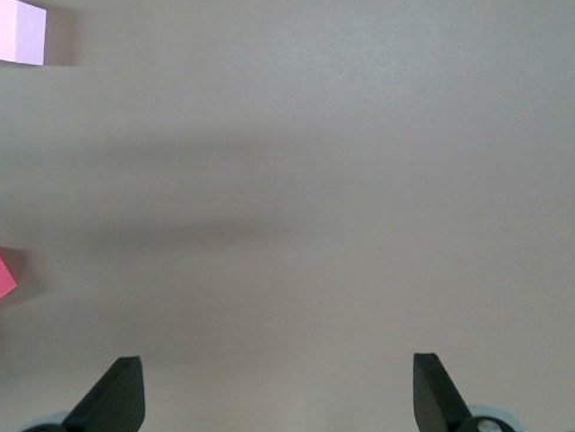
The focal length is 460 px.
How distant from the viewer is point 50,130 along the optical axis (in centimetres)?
55.7

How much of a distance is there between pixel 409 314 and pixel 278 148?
28.8 cm

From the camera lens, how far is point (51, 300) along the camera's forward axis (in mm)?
614

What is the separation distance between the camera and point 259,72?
54.1 cm

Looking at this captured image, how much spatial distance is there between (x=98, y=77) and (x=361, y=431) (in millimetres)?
594

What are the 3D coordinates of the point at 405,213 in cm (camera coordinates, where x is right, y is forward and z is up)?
(15.3, 58.8, 0.3)

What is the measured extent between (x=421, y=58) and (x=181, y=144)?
310 millimetres

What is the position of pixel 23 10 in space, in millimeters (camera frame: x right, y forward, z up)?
(-275, 477, 215)

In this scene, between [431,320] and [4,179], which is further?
[431,320]

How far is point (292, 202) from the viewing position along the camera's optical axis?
0.583 m

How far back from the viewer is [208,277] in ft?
1.993

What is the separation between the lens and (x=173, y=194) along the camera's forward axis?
579mm

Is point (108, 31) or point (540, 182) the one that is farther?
point (540, 182)

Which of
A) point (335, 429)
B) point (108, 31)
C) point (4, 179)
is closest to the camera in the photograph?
point (108, 31)

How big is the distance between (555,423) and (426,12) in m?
0.617

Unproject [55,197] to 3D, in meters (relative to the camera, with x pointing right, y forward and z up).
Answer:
(-0.288, 0.578, 0.024)

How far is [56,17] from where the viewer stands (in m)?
0.524

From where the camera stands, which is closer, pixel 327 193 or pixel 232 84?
pixel 232 84

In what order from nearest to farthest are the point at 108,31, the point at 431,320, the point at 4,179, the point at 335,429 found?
the point at 108,31 → the point at 4,179 → the point at 431,320 → the point at 335,429

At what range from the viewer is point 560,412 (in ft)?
2.193

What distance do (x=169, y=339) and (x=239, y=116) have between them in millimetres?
312

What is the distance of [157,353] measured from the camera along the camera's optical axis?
635 mm

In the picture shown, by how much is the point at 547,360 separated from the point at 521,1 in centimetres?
49.0
